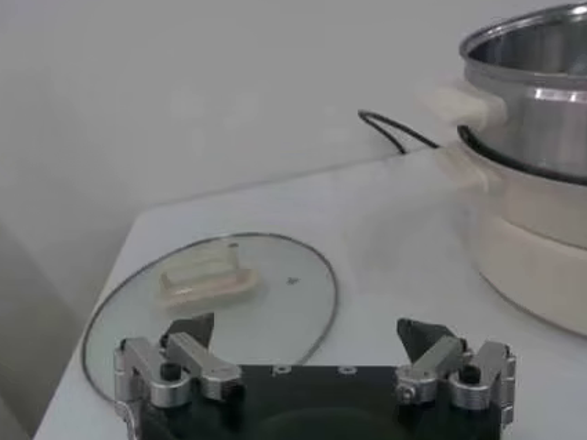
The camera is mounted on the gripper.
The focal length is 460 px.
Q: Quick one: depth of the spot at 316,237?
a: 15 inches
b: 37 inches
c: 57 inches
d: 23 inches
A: d
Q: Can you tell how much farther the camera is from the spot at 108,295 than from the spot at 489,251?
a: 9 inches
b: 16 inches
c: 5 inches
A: c
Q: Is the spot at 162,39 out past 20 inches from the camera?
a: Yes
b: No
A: a
